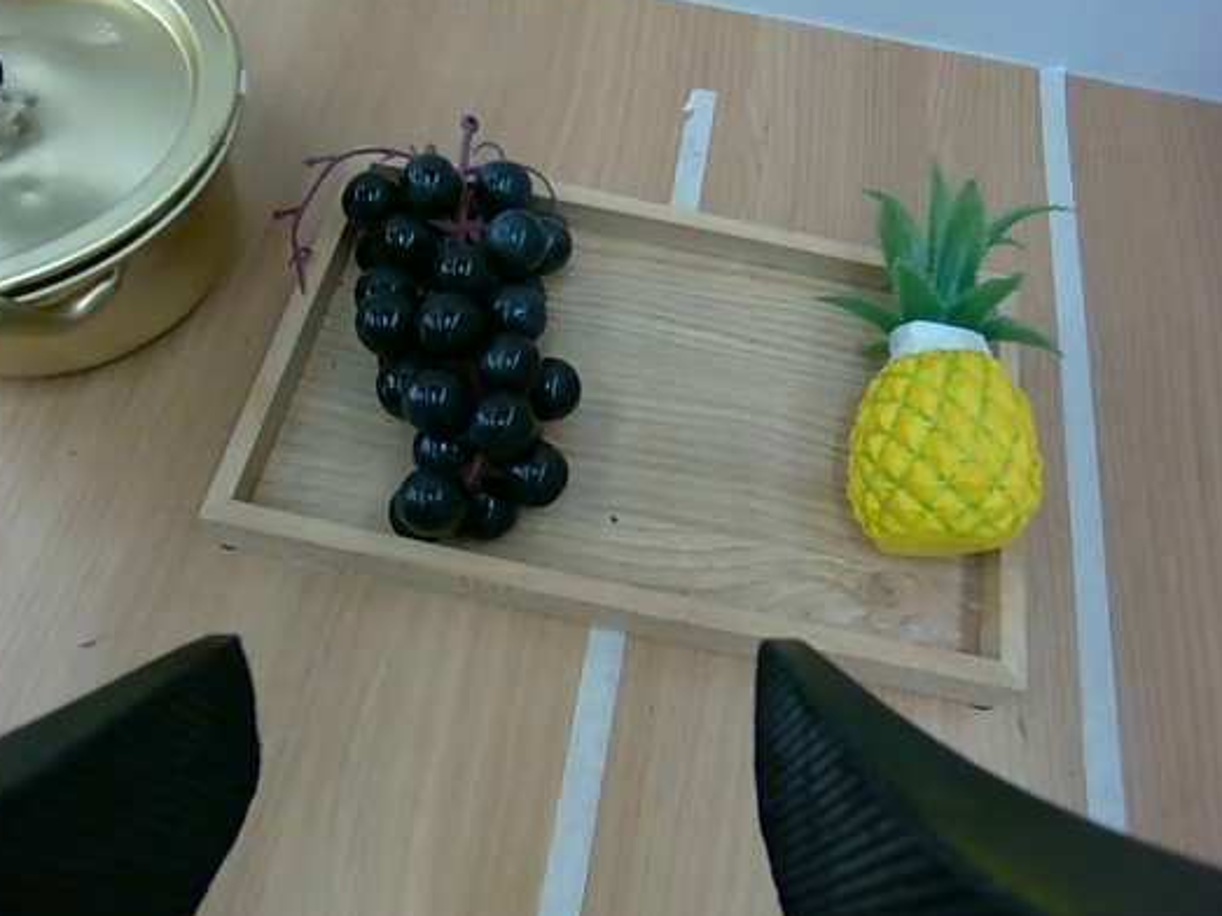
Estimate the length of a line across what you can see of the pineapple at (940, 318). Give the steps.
True size ≈ 12.2 cm
Edge pixels: (925, 556), (949, 187)
Size in pixels = √((949 − 925)² + (556 − 187)²) = 370 px
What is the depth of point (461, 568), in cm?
28.0
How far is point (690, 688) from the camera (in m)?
0.292
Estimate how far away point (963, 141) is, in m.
0.410
